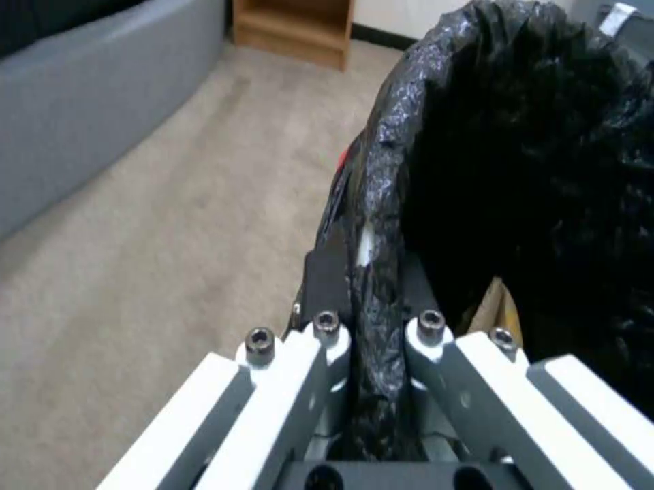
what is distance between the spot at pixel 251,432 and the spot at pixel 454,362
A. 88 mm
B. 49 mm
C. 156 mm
B
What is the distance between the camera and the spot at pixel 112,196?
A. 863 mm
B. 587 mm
B
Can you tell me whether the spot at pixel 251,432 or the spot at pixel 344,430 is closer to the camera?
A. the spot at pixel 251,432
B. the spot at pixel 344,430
A
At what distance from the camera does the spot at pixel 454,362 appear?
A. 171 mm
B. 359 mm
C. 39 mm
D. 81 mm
D
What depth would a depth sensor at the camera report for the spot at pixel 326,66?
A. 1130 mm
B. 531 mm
A
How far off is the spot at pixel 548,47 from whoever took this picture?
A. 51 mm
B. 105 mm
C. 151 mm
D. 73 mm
C
